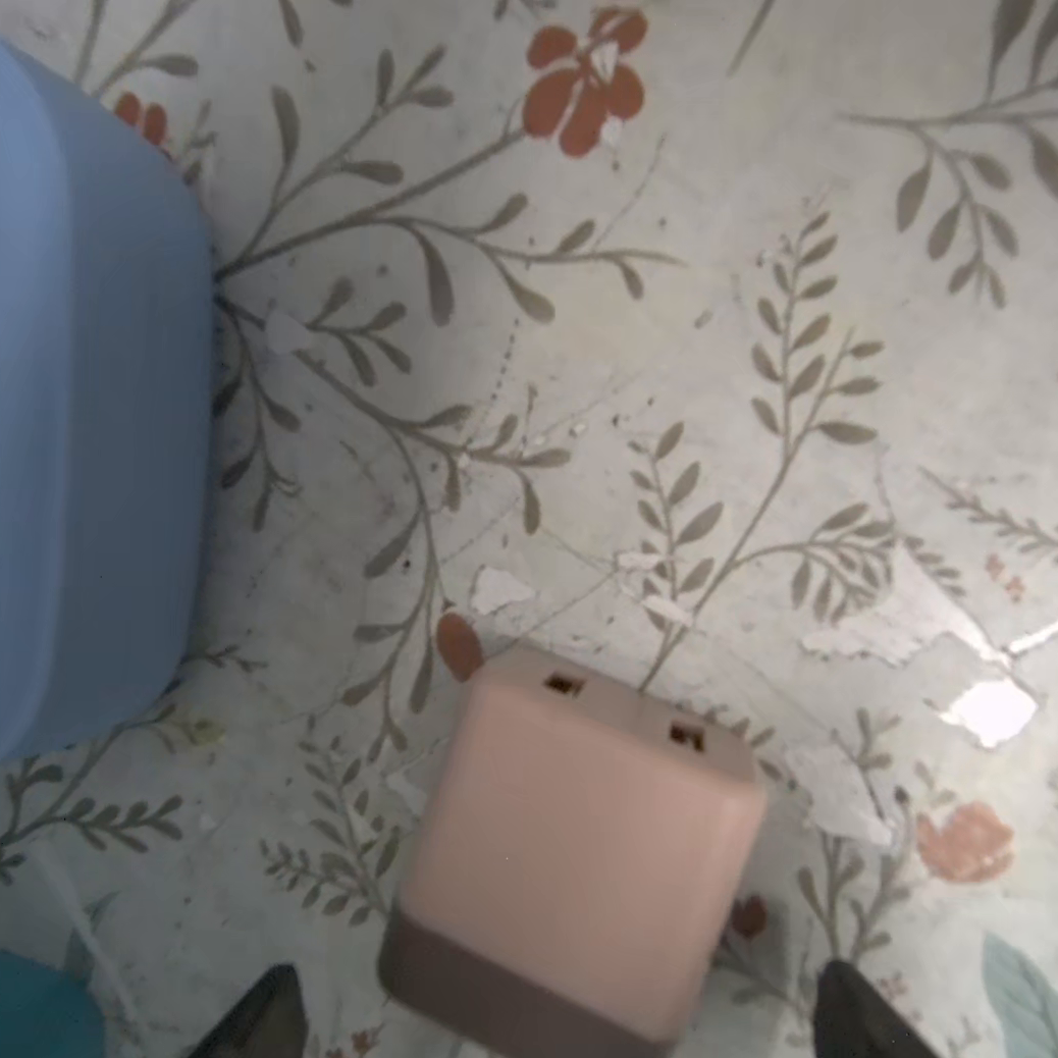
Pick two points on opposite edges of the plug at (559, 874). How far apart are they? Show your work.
Actual size ≈ 4.0 cm
Edge pixels: (423, 824), (720, 934)
Size in pixels = √((720 − 423)² + (934 − 824)²) = 317 px
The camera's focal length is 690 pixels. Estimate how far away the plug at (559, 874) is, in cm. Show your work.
Distance = focal length × actual size ÷ size in pixels = 690 × 4.0 ÷ 317 = 8.7 cm
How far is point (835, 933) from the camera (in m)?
0.10
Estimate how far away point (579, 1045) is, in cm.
8.8
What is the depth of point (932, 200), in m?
0.09
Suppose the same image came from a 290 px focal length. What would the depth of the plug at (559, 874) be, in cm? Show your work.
Distance = focal length × actual size ÷ size in pixels = 290 × 4.0 ÷ 317 = 3.7 cm
